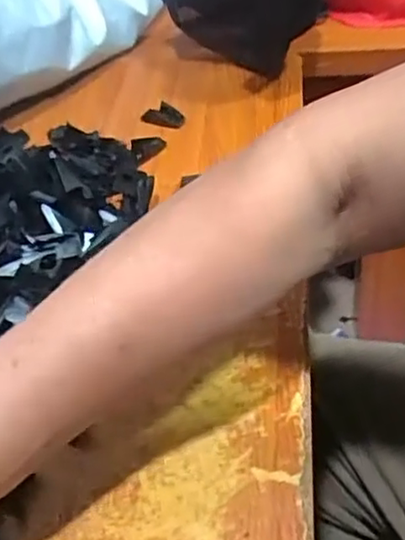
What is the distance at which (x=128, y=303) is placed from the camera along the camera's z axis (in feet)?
0.96

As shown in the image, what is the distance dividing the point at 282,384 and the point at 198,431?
5.7 cm

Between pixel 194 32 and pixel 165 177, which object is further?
pixel 194 32

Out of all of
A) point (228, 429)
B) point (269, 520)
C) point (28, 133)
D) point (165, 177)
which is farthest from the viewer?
point (28, 133)

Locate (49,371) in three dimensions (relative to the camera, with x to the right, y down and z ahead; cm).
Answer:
(-6.6, 4.3, 29.1)

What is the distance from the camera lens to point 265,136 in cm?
30.8

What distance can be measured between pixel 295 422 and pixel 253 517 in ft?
0.19

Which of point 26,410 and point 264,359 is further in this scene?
point 264,359

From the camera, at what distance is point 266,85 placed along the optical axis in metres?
0.62

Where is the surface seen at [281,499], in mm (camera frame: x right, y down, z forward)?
(42, 119, 351)

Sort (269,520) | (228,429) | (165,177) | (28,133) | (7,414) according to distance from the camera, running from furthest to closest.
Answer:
(28,133)
(165,177)
(228,429)
(269,520)
(7,414)

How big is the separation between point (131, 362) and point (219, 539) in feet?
0.37

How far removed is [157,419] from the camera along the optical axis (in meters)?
0.39

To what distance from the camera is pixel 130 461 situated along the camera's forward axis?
14.88 inches

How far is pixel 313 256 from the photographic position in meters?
0.31

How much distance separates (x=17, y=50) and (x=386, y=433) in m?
0.44

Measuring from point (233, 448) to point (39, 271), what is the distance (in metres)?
0.17

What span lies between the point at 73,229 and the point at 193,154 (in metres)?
0.17

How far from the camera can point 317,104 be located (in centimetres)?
30.5

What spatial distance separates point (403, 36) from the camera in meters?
0.67

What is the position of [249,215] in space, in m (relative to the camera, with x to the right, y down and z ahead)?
(0.021, -0.025, 0.291)

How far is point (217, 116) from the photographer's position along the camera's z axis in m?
0.60

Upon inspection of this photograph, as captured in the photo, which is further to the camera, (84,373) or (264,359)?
(264,359)
